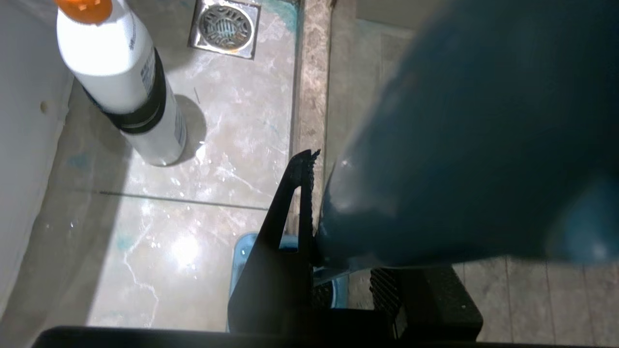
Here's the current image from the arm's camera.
(1) camera-to-floor drain located at column 226, row 21 minus camera-to-cleaner located at column 125, row 96?
Solution: ~22.4 centimeters.
(2) Which is nearer to the camera, would you say: point column 209, row 122 or point column 141, row 133?
Solution: Point column 141, row 133.
(3) Depth estimate for point column 139, row 267, please.
Solution: ~38.9 centimeters.
(4) Measure point column 139, row 267 to the floor drain located at column 226, row 21, straight line.
Solution: ~37.2 centimeters.
(5) depth of point column 217, row 146
Solution: ~43.8 centimeters.
(6) Give me the range from the camera to point column 46, row 80.
Solution: ~37.0 centimeters.
(7) So how far away from us is point column 145, row 195 in this picture?
Solution: ~40.7 centimeters.
